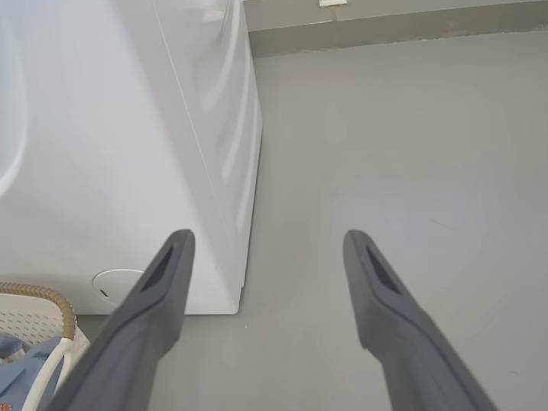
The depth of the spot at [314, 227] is 58.2cm.
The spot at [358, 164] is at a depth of 66.9cm.
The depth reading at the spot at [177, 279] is 8.6cm.
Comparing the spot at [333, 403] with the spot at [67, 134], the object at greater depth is the spot at [333, 403].
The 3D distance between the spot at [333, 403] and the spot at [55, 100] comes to 38.8cm.
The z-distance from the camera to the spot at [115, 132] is 26.2cm.
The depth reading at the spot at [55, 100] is 24.4cm.
